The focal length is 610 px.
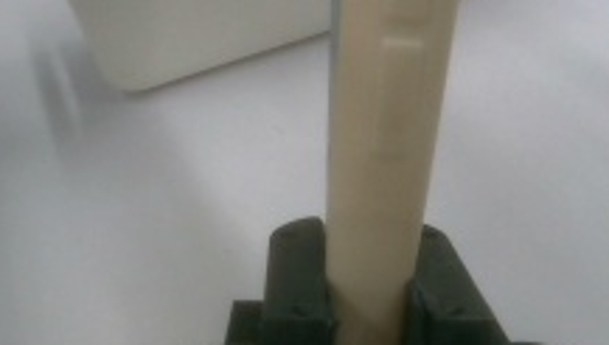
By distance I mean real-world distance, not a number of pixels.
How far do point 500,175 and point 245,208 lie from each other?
109mm

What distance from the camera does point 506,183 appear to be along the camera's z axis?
0.25 meters

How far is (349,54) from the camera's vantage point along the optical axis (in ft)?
0.23

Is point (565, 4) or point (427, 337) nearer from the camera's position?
point (427, 337)

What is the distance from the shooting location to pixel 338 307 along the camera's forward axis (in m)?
0.08

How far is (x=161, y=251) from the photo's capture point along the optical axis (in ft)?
0.82

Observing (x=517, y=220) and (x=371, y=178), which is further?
(x=517, y=220)

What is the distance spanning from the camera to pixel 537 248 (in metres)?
0.23

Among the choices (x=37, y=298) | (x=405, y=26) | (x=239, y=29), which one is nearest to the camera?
(x=405, y=26)

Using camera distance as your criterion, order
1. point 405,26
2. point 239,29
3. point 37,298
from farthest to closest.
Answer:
point 239,29, point 37,298, point 405,26

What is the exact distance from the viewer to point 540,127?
0.28 meters

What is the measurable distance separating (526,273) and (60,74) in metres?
0.28

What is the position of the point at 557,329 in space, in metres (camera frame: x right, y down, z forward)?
(0.085, 0.053, 0.201)

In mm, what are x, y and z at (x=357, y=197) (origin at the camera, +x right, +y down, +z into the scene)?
(7, 3, 77)

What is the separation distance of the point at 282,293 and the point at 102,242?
0.20 metres

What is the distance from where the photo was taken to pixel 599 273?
0.22 metres

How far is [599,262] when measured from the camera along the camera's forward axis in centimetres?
22.0

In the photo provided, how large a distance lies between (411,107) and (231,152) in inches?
8.79

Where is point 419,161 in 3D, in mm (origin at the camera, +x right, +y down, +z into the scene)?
(14, -1, 75)

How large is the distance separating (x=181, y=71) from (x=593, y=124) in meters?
0.20

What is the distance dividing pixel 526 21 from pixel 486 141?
0.343 feet

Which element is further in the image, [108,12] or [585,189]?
[108,12]

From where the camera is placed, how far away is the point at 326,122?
0.30 metres
